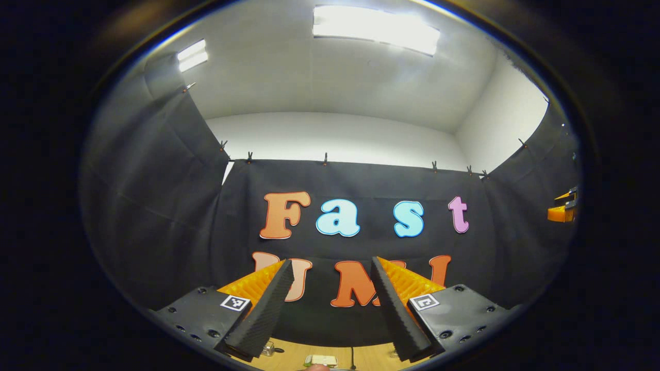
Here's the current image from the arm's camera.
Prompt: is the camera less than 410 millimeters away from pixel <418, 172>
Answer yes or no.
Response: No.

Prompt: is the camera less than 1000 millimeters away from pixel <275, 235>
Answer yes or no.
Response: Yes.

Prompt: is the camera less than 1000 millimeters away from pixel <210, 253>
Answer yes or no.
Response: Yes.

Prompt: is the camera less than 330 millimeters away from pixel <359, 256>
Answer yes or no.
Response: No.

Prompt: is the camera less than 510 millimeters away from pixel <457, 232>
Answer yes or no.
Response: No.

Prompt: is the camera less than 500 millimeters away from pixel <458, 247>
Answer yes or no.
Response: No.

